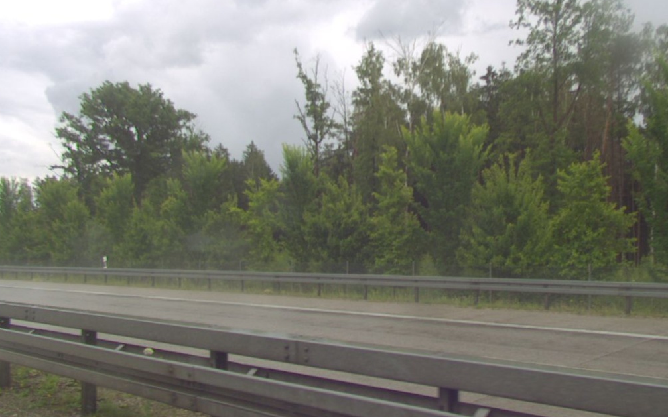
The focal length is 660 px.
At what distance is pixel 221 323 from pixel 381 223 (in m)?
11.3

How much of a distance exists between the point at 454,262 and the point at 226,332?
11.1 m

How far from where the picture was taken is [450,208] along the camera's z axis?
22.2m

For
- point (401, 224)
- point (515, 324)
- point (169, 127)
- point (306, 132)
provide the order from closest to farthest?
1. point (515, 324)
2. point (401, 224)
3. point (306, 132)
4. point (169, 127)

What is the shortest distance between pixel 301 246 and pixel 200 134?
55269mm

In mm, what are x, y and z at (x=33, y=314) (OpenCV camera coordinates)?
(-7969, 2748, 17838)

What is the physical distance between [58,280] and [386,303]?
79.9 ft

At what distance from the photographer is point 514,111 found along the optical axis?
44.7 m

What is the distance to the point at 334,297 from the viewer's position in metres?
20.8

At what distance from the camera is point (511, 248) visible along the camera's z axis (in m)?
20.2

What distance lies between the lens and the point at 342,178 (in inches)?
1031

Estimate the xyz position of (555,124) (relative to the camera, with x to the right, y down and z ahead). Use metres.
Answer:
(14.32, -5.22, 42.36)

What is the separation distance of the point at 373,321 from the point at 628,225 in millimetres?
9089

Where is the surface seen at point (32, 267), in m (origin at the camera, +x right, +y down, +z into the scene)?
(-19.38, 3.75, 43.41)

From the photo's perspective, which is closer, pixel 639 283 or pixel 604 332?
pixel 604 332

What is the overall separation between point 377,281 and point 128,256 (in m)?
19.4

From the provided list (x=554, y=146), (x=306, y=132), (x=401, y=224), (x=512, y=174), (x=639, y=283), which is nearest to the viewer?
(x=639, y=283)

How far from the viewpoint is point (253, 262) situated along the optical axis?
2954 centimetres

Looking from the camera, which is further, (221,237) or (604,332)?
(221,237)

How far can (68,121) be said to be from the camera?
2927 inches

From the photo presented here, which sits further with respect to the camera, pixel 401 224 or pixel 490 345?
pixel 401 224

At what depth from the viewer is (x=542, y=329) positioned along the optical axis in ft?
41.5

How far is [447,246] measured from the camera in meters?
22.5
